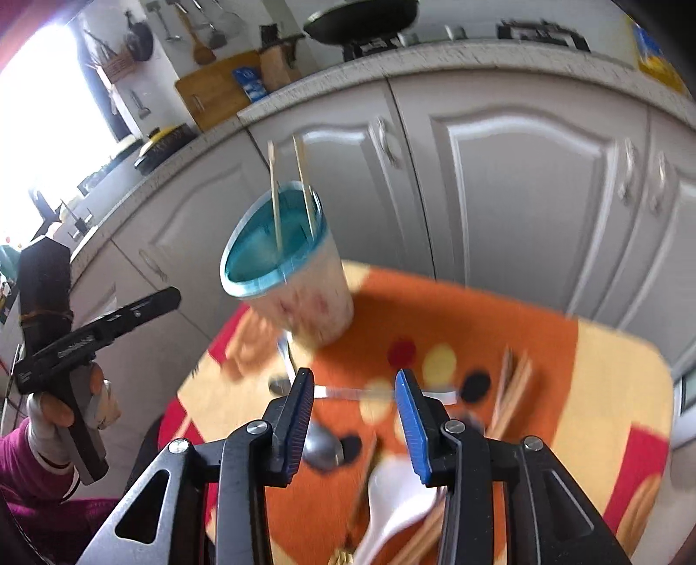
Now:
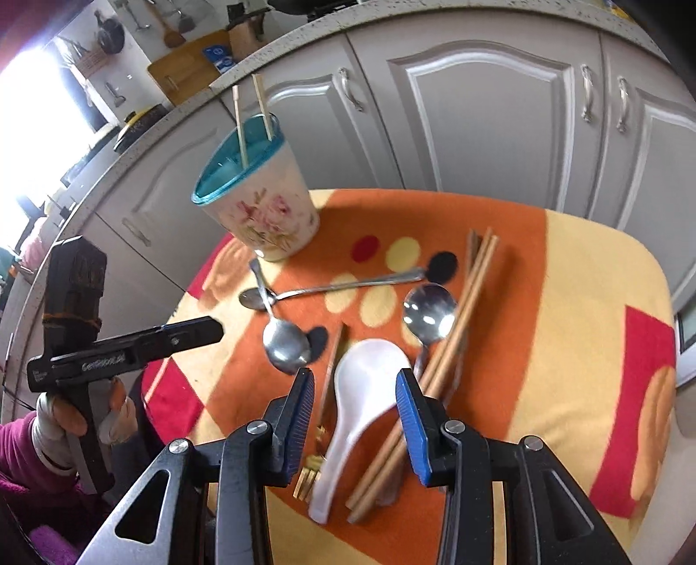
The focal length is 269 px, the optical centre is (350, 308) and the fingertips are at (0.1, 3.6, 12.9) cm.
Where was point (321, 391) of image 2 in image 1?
[353, 494]
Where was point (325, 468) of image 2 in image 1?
[356, 559]
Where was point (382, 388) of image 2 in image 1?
[411, 499]
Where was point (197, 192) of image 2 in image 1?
[227, 267]
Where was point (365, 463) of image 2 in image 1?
[390, 559]
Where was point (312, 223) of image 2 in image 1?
[347, 311]
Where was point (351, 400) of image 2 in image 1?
[383, 507]
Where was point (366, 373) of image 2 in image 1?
[398, 485]
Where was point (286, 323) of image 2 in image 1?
[318, 422]
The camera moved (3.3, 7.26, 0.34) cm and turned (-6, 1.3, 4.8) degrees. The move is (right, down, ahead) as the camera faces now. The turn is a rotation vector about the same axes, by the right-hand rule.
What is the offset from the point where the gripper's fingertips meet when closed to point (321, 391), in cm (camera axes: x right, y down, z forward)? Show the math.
Match in image 1: (353, 494)
Lens distortion: too large to triangulate
Depth: about 20.1 cm
Right of the camera: about -2.3 cm
Down from the camera: about 6.4 cm
From the fingertips = (right, down, depth) - fingertips = (-2.3, 6.4, 20.1) - (0.1, 3.6, 12.9) = (-2.4, 2.8, 7.2) cm
Would closing now pinch that exact spot? no
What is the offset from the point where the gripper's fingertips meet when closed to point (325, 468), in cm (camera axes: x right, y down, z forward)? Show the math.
Match in image 1: (356, 559)
Lens distortion: too large to triangulate
Depth: about 15.7 cm
Right of the camera: about -1.7 cm
Down from the camera: about 10.7 cm
From the fingertips = (right, down, depth) - fingertips = (-1.7, 10.7, 15.7) - (0.1, 3.6, 12.9) = (-1.8, 7.1, 2.8) cm
Would closing now pinch that exact spot? no
